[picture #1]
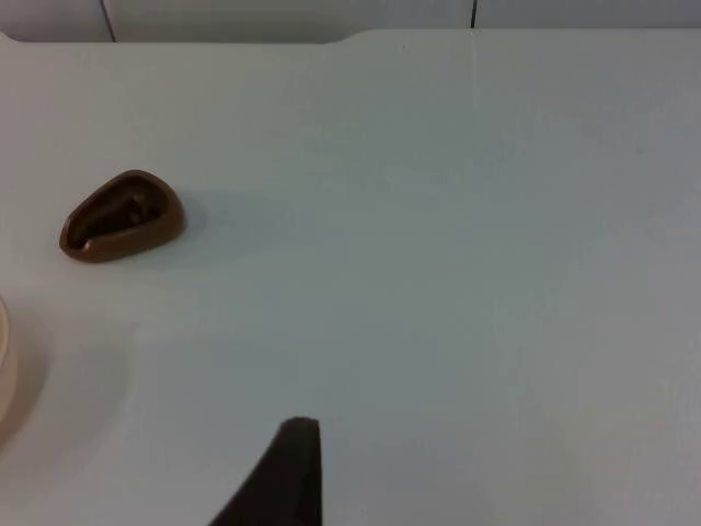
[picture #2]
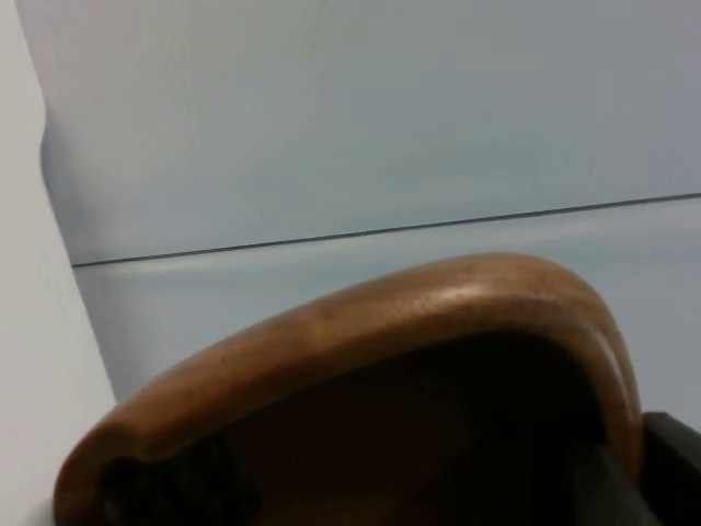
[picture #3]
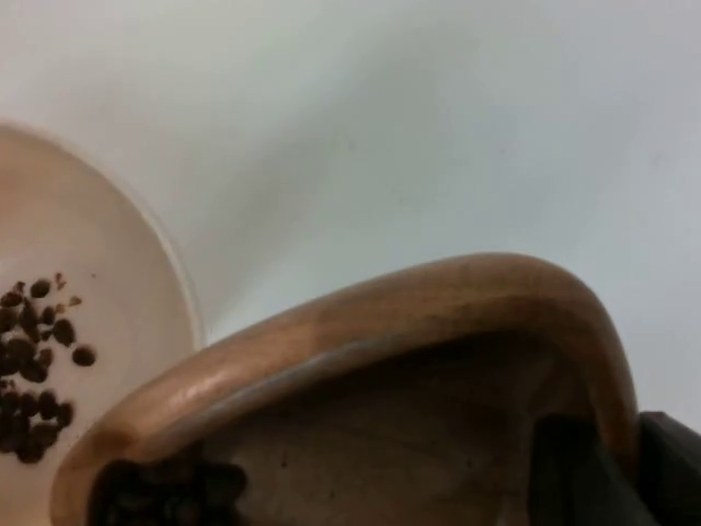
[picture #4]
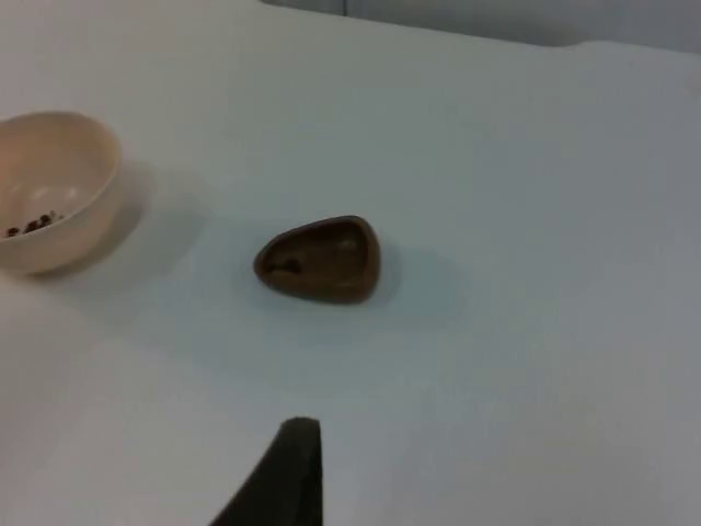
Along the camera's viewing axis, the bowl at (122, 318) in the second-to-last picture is 334 millimeters out.
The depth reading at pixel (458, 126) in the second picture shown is 482 millimeters.
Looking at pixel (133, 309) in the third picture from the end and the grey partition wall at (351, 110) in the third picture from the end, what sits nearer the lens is the grey partition wall at (351, 110) in the third picture from the end.
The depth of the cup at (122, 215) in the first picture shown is 525 millimeters.
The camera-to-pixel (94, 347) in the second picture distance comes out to 573 millimeters.
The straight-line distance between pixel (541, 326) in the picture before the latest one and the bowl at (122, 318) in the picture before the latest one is 271 millimeters.
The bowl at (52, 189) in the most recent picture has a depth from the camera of 576 millimeters.
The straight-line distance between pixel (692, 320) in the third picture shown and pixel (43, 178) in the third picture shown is 355 millimeters.
